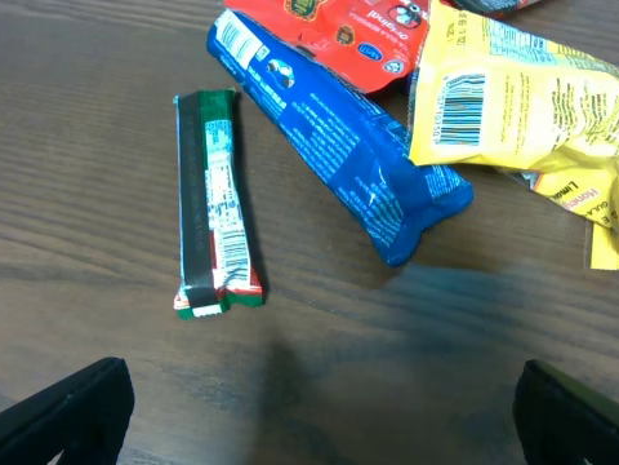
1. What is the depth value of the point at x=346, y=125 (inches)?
7.6 in
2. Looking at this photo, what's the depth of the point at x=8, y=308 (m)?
0.197 m
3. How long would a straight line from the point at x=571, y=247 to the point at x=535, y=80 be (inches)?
3.3 in
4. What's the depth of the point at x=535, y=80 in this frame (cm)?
18.2 cm
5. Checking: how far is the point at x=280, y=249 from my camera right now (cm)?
20.7 cm
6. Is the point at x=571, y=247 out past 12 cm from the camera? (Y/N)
Y
